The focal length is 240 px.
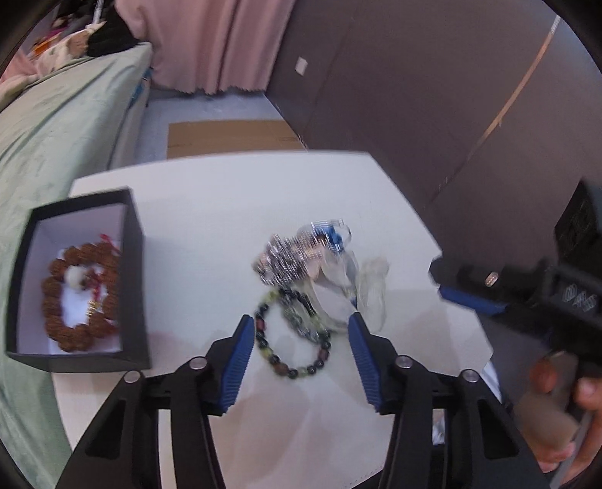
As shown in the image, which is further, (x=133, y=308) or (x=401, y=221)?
(x=401, y=221)

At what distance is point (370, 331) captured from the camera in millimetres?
190

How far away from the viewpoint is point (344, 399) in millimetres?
149

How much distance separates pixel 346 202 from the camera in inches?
11.03

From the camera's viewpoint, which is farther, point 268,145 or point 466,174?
point 268,145

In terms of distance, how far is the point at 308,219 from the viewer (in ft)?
0.805

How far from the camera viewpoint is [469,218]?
1.691 ft

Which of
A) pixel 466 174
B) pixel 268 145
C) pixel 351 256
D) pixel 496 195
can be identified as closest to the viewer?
pixel 351 256

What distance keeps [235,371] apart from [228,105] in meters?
1.569

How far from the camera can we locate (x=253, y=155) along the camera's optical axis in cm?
28.2

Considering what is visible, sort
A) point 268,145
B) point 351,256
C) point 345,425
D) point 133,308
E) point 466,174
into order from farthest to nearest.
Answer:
point 268,145 → point 466,174 → point 351,256 → point 345,425 → point 133,308

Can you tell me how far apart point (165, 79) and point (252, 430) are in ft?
5.579

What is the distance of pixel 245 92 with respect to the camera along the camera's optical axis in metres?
1.426

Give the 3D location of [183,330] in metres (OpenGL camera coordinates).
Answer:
(-0.085, -0.060, -0.146)

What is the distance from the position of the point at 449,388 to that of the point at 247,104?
1.636m

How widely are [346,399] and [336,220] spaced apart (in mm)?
180

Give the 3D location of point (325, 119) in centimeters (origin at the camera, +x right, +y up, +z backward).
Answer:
(10.9, 57.7, -97.5)

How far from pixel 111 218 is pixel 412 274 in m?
0.298

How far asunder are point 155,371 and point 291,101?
4.575 feet

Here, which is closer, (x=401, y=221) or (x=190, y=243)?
(x=190, y=243)

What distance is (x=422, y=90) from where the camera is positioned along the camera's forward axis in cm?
53.4

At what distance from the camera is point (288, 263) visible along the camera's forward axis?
19.6 cm

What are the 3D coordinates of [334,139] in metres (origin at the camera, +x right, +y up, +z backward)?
(0.144, 0.462, -0.955)
